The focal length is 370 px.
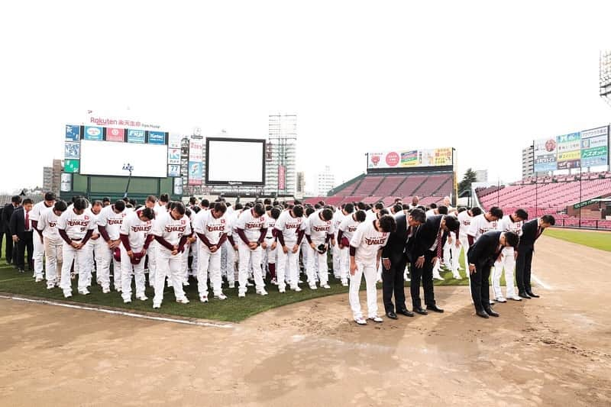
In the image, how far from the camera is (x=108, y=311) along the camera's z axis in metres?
6.63

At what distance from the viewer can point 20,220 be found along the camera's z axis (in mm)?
10188

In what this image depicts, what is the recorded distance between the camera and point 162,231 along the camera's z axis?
6746mm

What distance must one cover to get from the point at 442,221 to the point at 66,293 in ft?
24.5

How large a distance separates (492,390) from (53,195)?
30.1 ft

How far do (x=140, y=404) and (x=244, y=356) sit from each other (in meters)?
1.39

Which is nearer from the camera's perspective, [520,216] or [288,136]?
[520,216]

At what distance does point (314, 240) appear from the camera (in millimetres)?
8773

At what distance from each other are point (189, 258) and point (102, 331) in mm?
4287

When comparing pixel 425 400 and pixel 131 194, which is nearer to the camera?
pixel 425 400

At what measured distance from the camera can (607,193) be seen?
3544cm

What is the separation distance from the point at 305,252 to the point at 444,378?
5.31 m

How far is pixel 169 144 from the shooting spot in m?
51.0

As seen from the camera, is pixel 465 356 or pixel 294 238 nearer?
pixel 465 356

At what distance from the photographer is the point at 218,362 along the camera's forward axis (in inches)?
176

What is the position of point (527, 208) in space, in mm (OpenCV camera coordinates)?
(22788, 471, 37781)

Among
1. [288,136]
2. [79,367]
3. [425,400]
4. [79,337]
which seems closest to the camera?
[425,400]

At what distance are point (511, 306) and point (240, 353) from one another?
548 centimetres

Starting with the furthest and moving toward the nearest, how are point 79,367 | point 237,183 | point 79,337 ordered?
point 237,183 > point 79,337 > point 79,367

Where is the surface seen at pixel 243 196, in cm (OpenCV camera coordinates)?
(-791, -87, 4675)

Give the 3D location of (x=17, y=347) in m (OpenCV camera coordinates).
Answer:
(-3.84, 1.92, 4.90)

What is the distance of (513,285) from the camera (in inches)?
303

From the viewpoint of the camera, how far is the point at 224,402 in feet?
11.6
